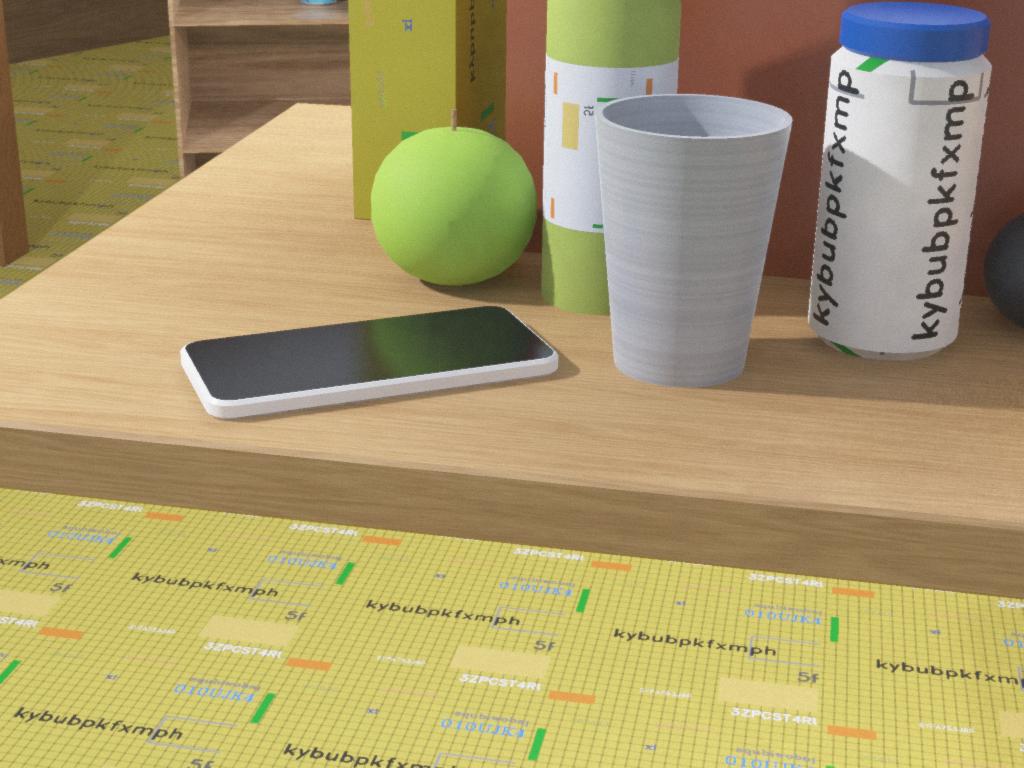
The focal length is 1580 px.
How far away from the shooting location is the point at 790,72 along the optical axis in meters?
0.752

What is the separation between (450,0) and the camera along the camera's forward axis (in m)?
0.814

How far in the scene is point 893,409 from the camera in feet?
2.094

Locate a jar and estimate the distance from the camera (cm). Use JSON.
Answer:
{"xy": [899, 178], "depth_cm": 65.1}

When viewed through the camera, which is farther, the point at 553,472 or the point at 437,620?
the point at 437,620

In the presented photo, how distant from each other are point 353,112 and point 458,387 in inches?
10.02

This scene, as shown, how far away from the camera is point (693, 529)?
1.878ft

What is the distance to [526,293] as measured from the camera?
0.763 metres

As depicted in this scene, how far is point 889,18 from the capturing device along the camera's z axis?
0.643 m

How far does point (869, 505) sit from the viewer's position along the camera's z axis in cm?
55.9

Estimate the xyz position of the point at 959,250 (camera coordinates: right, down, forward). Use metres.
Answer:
(0.190, -0.057, 0.673)

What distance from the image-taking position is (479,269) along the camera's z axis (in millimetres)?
747

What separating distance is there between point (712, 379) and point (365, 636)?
1.127 m

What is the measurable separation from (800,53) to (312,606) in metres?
1.167

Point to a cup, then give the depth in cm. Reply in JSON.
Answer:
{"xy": [687, 229], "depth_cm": 62.2}

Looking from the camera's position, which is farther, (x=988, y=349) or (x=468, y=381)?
(x=988, y=349)

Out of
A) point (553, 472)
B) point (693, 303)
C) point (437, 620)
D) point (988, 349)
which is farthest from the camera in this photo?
point (437, 620)

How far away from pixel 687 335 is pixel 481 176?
0.469 feet

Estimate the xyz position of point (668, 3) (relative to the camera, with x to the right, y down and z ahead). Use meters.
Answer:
(0.068, -0.166, 0.692)
